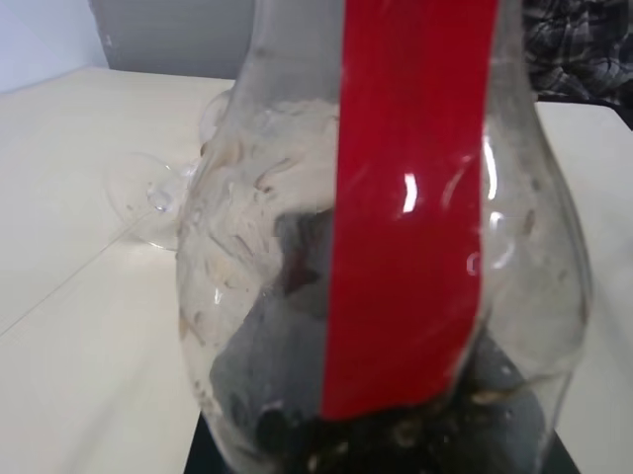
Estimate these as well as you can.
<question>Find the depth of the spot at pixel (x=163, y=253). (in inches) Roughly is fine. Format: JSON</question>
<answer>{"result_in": 10}</answer>
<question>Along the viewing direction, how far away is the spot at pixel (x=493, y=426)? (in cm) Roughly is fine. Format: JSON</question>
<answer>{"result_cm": 6}</answer>
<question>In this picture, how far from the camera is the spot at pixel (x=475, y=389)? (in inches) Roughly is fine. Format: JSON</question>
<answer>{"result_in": 3}</answer>
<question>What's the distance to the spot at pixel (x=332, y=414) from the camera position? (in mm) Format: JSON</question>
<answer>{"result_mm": 63}</answer>
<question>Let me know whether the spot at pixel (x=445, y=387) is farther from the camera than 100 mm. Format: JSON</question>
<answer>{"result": false}</answer>
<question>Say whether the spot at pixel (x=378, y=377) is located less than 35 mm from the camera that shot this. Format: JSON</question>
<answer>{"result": false}</answer>
